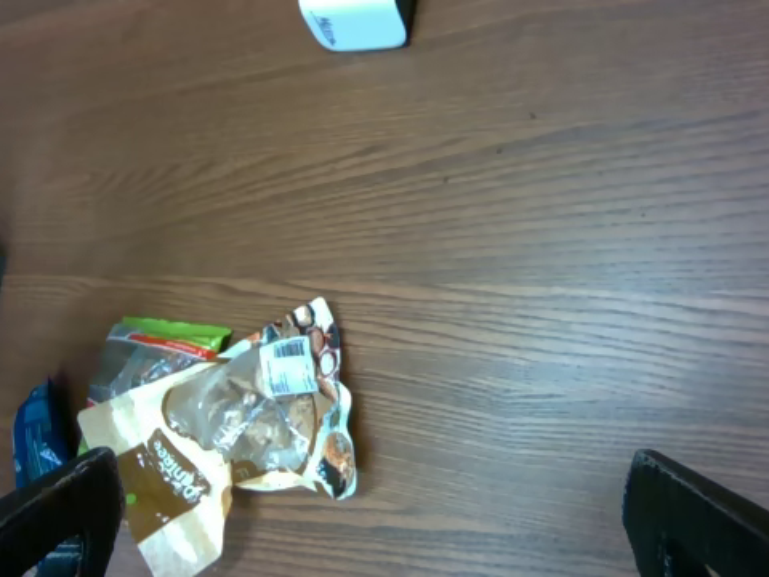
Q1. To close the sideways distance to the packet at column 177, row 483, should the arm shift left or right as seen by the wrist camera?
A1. Left.

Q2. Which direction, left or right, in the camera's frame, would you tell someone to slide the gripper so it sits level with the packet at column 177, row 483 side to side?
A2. Left.

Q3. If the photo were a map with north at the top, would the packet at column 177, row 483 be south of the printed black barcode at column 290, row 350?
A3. Yes.

